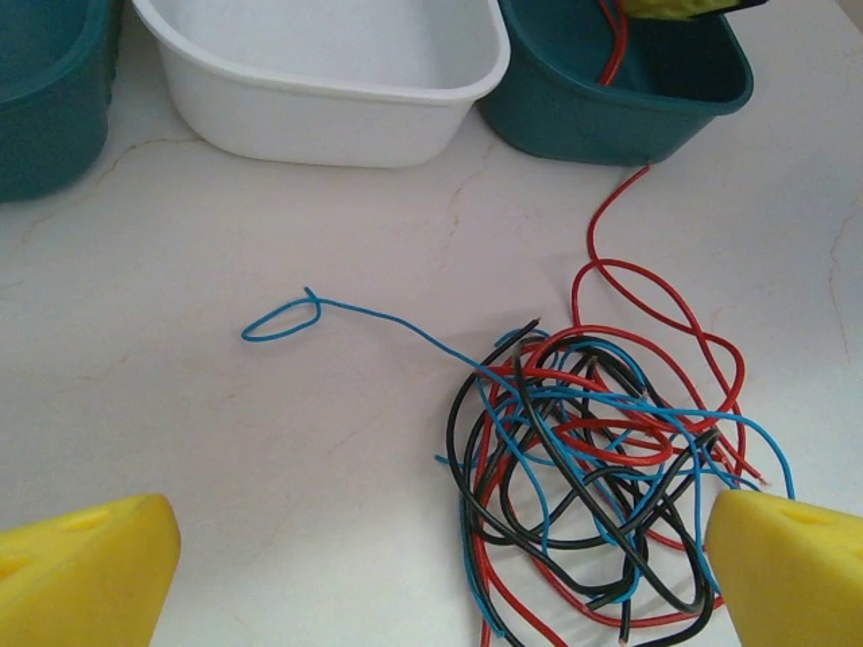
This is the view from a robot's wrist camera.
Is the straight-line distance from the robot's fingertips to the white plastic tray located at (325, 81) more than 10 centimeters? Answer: Yes.
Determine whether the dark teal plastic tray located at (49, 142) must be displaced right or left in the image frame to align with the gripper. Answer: Right.
